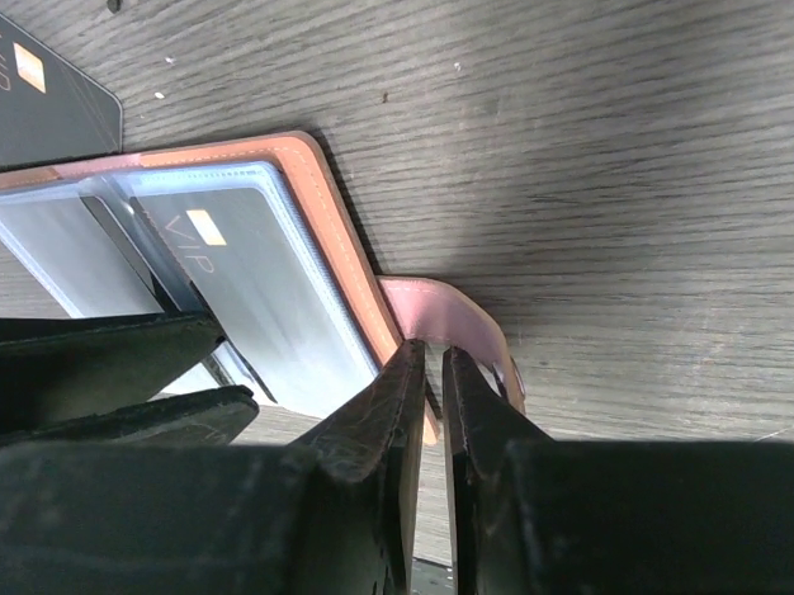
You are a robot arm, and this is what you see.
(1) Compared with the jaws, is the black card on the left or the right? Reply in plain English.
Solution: I'm going with left.
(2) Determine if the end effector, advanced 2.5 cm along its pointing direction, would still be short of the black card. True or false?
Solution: True.
